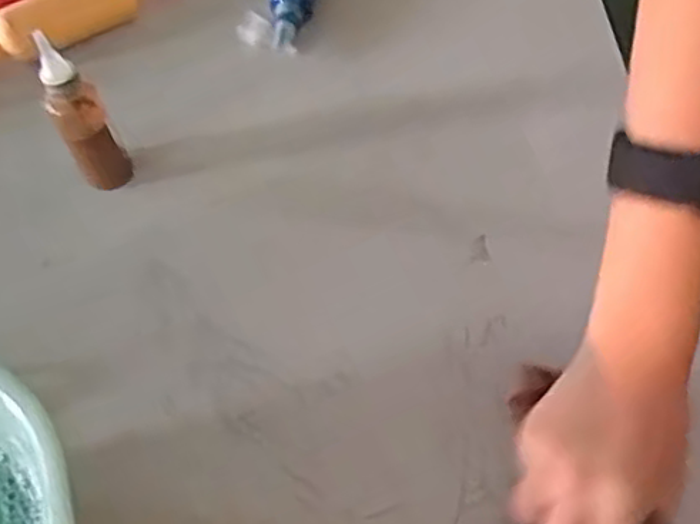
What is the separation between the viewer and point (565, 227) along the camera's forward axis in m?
0.487

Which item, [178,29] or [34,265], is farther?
[178,29]

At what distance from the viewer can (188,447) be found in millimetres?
439

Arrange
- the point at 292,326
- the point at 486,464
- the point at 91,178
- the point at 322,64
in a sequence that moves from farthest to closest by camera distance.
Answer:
the point at 322,64 > the point at 91,178 > the point at 292,326 > the point at 486,464

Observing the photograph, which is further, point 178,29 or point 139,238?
point 178,29

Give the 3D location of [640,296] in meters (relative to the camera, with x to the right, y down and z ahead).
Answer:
(0.124, 0.015, 0.344)

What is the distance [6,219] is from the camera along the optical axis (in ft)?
1.751

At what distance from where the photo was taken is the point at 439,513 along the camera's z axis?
0.410 meters

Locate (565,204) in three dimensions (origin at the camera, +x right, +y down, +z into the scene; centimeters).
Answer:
(13.2, -3.5, 49.7)

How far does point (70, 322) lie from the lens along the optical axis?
0.492 meters

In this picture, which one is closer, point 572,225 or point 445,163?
point 572,225

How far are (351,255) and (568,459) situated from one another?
0.208 meters

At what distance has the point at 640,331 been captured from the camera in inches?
13.48

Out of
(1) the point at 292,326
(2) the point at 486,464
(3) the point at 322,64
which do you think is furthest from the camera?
(3) the point at 322,64

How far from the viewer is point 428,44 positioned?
0.605 meters

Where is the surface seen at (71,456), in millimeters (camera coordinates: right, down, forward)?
(-144, 102, 438)

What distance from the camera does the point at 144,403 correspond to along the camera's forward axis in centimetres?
45.9

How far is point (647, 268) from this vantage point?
0.343 m

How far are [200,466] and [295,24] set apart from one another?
1.080 ft

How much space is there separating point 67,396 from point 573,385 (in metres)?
0.277

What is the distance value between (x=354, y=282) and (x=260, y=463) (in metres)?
0.123

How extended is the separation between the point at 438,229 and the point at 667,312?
0.630 feet

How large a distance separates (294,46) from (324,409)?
280 millimetres
